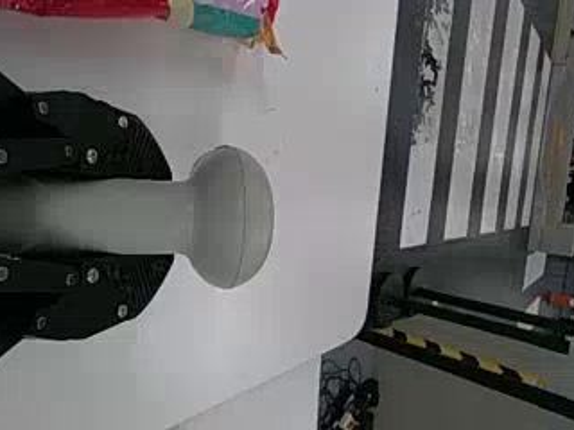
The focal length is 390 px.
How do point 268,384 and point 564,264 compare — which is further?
point 564,264

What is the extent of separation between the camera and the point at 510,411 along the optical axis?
70.00 inches

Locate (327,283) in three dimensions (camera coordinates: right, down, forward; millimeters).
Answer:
(46, 79, 446)

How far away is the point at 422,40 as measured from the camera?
7.184 feet

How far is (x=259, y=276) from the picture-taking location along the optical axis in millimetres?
362

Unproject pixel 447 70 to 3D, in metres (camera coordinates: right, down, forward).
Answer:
(1.046, -0.942, 2.507)

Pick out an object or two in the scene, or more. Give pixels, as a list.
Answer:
- scanner [230,217]

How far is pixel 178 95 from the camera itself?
278 millimetres

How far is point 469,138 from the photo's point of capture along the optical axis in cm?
299.3

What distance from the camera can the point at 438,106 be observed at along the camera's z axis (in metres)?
2.482

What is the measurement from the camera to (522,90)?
4.107 metres

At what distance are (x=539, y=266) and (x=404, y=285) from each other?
533.5 centimetres

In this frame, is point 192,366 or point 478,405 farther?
point 478,405

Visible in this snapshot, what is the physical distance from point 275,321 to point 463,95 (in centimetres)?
289.3

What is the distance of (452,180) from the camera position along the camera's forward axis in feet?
9.313

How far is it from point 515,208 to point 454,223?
209.7 centimetres

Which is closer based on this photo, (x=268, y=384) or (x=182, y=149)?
(x=182, y=149)

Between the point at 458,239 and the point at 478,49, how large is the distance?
1.468 meters
